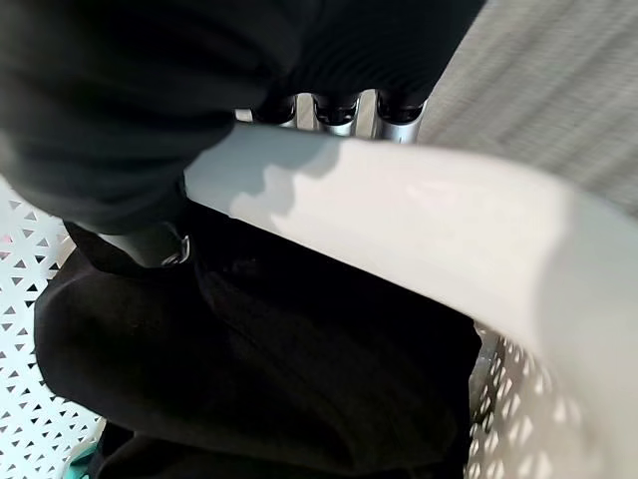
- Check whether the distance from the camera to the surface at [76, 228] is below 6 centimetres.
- No
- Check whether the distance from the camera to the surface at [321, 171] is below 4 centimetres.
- No
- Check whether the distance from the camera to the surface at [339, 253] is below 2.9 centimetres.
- No
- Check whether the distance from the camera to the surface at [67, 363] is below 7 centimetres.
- No
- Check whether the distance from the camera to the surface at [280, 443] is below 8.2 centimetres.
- No
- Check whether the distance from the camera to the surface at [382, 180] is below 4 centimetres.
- No
